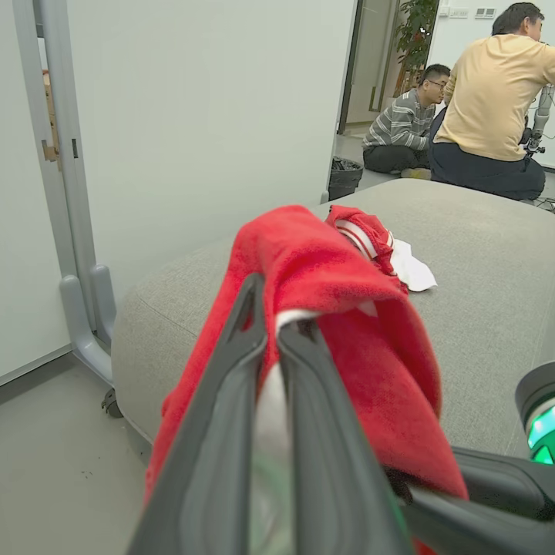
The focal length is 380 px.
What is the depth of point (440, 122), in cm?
208.7
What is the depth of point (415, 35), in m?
4.086
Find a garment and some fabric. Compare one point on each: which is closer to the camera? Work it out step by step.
Garment: at (514, 179), depth ≈ 182.2 cm
Fabric: at (401, 126), depth ≈ 252.0 cm
Comparison: 182.2 < 252.0
Closer: garment
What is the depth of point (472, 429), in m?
0.351
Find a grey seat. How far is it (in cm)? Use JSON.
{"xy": [490, 243], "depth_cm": 73.0}
